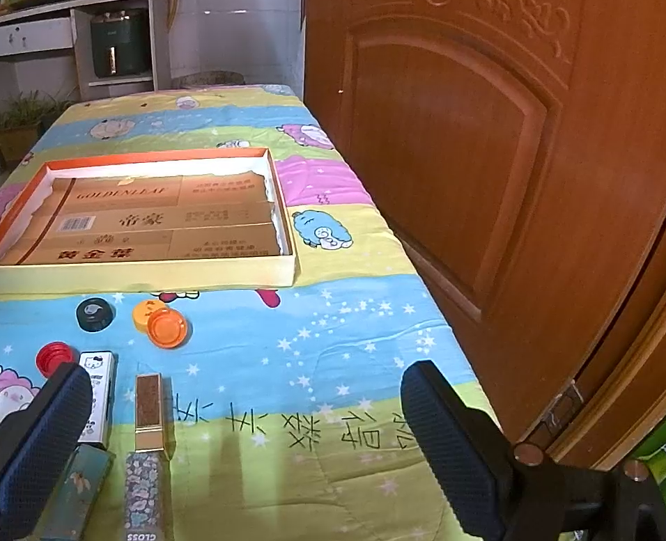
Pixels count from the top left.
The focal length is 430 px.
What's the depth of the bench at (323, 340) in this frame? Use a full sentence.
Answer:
The bench at (323, 340) sits 33.3 centimeters from the camera.
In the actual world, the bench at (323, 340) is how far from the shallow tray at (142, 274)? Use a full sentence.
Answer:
As the crow flies, the bench at (323, 340) to the shallow tray at (142, 274) is 15.9 centimeters.
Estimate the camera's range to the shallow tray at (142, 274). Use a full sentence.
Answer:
Measured from the camera, the shallow tray at (142, 274) is 33.1 centimeters away.
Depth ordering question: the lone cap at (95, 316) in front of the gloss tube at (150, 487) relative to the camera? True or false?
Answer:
False
